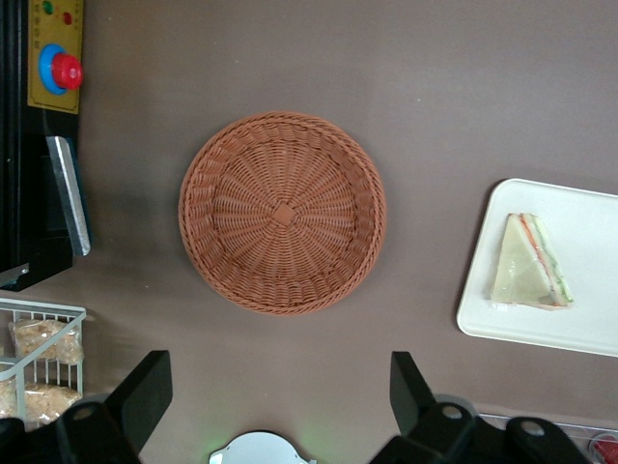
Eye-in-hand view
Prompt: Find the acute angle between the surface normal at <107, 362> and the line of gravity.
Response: Approximately 0 deg

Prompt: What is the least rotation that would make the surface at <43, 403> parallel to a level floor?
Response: Approximately 6 deg

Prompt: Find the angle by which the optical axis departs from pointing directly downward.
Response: Approximately 13 deg

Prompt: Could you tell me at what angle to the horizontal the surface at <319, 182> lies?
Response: Approximately 2 deg

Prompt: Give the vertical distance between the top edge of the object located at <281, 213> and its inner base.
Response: Approximately 1.8 inches

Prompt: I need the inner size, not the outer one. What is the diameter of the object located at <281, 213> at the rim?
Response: Approximately 10.7 inches

